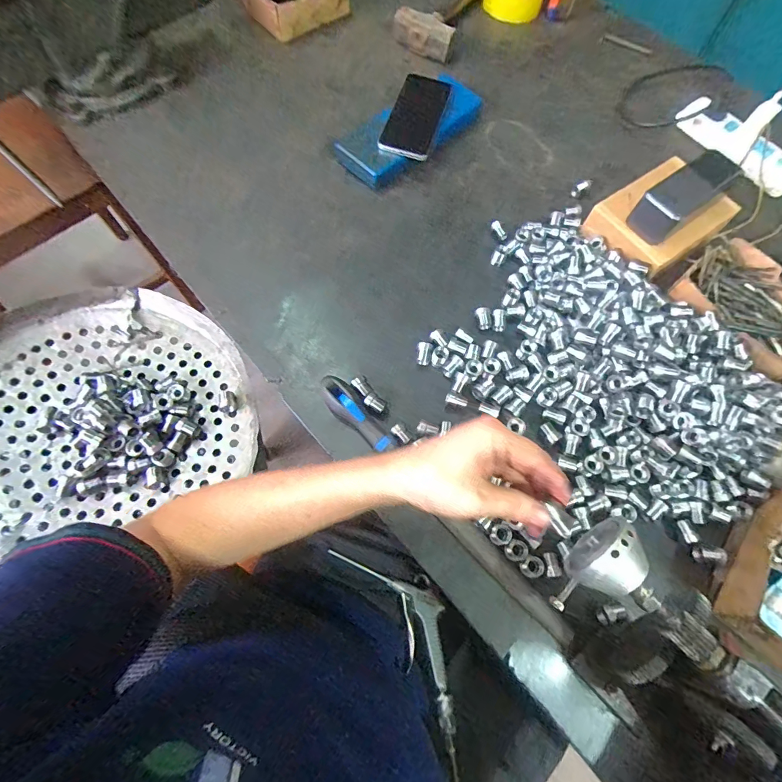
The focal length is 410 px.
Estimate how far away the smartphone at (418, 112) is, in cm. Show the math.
Edge pixels: (429, 77), (400, 156)
Real size across the line of sight ≈ 12.9 cm
Size in the image = √((429 - 400)² + (156 - 77)²) = 84 px
Distance = focal length × real size / size in the image = 410 × 12.9 / 84 = 63.0 cm
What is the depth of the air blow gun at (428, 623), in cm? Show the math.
Edge pixels: (328, 549), (450, 745)
Real size across the line of sight ≈ 28.6 cm
Size in the image = √((450 - 328)² + (745 - 549)²) = 231 px
Distance = focal length × real size / size in the image = 410 × 28.6 / 231 = 50.8 cm
